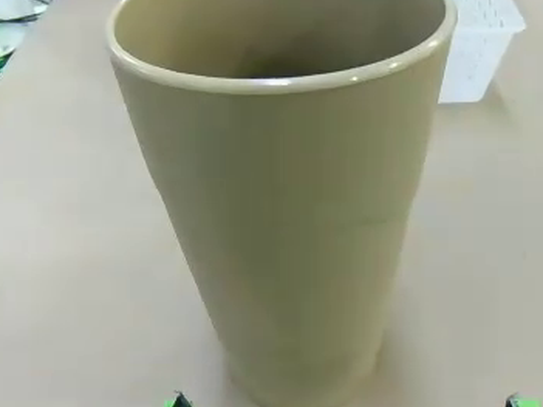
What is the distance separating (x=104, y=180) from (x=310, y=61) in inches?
7.96

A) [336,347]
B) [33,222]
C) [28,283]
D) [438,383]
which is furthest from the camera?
[33,222]

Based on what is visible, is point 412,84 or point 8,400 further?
point 8,400

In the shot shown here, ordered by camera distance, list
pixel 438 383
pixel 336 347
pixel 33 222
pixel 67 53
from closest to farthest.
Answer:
pixel 336 347, pixel 438 383, pixel 33 222, pixel 67 53

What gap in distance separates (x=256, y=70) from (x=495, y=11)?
0.229 meters

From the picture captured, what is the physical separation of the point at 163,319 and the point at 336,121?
178 millimetres

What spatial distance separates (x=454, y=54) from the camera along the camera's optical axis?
12.91 inches

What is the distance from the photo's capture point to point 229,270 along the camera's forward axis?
0.151 metres

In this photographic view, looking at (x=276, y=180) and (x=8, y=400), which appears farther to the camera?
(x=8, y=400)

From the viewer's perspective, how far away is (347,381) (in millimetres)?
204

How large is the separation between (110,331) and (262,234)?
0.506 ft

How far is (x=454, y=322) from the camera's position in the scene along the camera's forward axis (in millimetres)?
245

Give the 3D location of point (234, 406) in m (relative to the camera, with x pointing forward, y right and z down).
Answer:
(0.225, -0.017, 0.084)

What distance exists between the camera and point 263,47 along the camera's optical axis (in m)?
0.175

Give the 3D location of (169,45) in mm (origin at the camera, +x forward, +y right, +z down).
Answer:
(157, -30, -45)

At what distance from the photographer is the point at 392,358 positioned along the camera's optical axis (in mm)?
235

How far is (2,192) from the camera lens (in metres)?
0.341

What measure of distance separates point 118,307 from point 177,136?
171mm

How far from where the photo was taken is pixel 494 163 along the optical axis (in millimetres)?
323

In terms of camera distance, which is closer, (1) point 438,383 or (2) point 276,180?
(2) point 276,180

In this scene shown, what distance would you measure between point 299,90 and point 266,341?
0.096 m

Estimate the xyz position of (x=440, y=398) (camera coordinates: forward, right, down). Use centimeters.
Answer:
(21.8, 7.0, 8.2)

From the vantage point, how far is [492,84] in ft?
1.274
